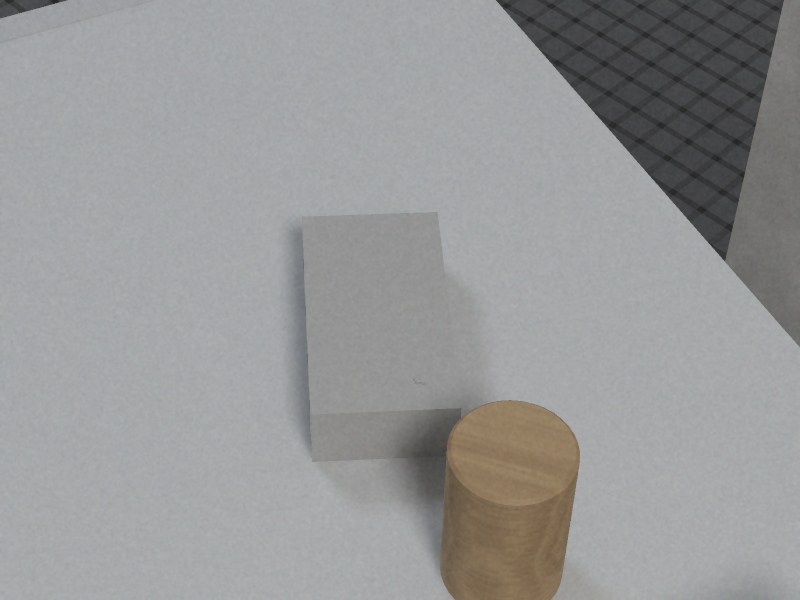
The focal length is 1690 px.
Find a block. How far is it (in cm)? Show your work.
Location: (378, 337)
Edges: (307, 339), (451, 333)
Size in pixels = sqrt((451 - 307)^2 + (339 - 333)^2) = 144 px
Physical size: about 3.0 cm
Depth = focal length * physical size / size in pixels = 1690 * 3.0 / 144 = 35.2 cm
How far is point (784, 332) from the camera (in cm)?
37.5
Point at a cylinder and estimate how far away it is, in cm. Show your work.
Location: (507, 502)
Edges: (444, 497), (572, 505)
Size in pixels = sqrt((572 - 444)^2 + (505 - 497)^2) = 128 px
Physical size: about 2.3 cm
Depth = focal length * physical size / size in pixels = 1690 * 2.3 / 128 = 30.4 cm
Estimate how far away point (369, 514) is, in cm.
33.9
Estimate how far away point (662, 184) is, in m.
2.130
